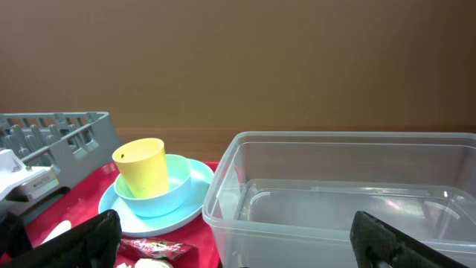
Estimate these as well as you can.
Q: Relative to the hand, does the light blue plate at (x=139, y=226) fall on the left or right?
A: left
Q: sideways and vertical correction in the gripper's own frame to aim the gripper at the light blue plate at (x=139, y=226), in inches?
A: left: 5.3 inches; down: 7.2 inches
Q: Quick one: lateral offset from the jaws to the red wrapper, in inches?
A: left: 4.0 inches
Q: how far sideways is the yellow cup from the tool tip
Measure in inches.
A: left: 5.7 inches
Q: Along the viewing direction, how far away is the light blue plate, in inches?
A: 13.0 inches
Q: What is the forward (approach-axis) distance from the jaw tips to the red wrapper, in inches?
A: 5.2 inches
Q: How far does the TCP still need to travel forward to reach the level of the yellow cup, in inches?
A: 9.4 inches
